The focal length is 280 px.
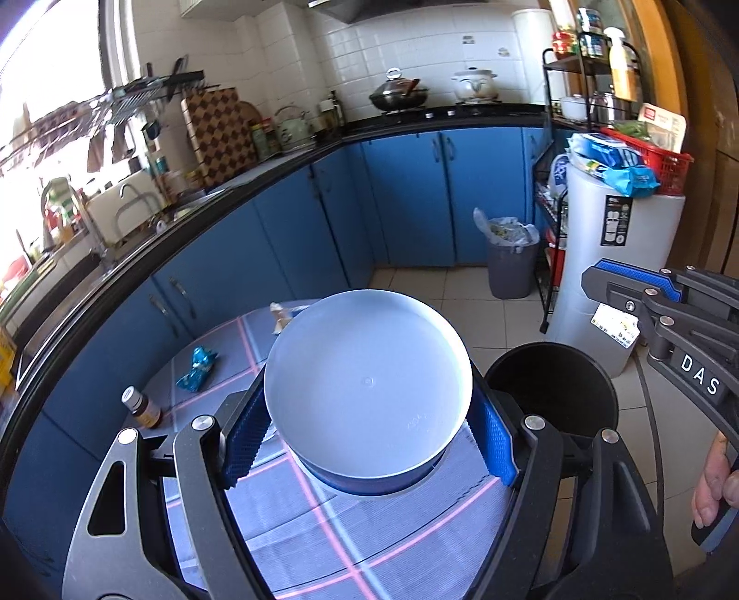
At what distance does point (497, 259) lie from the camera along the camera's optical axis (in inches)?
45.01

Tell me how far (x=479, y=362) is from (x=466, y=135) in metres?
0.951

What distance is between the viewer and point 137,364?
1.374 feet

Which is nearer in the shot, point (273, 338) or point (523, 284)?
point (273, 338)

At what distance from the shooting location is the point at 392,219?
142.5 cm

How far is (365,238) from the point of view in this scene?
4.892ft

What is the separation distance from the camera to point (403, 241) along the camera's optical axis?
4.884 ft

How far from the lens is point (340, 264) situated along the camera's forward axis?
1243mm

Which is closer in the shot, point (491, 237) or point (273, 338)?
point (273, 338)

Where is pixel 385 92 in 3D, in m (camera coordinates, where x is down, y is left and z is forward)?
(-1.038, -0.088, 1.178)

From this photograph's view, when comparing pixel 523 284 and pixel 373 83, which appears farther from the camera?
pixel 373 83

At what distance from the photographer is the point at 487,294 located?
129.7 centimetres

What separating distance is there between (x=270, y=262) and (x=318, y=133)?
104.5 cm

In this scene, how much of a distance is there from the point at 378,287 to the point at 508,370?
3.810ft

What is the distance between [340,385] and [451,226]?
1.374 m

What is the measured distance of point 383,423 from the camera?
0.270 feet

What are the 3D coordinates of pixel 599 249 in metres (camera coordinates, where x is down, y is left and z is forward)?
(-0.117, -0.574, 0.530)

